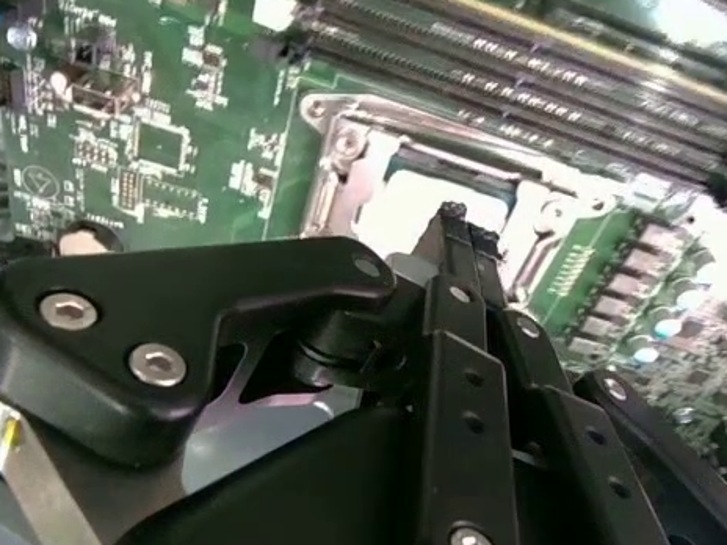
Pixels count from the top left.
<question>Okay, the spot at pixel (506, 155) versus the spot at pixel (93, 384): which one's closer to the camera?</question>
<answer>the spot at pixel (93, 384)</answer>
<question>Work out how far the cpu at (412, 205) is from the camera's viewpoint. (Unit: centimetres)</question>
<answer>around 19.9 centimeters</answer>
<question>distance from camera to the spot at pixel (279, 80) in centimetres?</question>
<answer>around 18.8 centimeters</answer>
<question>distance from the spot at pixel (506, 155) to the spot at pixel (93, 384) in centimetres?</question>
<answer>around 14.9 centimeters</answer>
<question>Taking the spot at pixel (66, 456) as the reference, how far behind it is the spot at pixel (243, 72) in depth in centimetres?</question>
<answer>around 11.7 centimeters</answer>
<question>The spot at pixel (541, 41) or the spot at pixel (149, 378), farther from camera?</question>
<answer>the spot at pixel (541, 41)</answer>
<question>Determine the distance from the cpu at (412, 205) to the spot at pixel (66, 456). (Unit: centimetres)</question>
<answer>around 14.3 centimeters</answer>
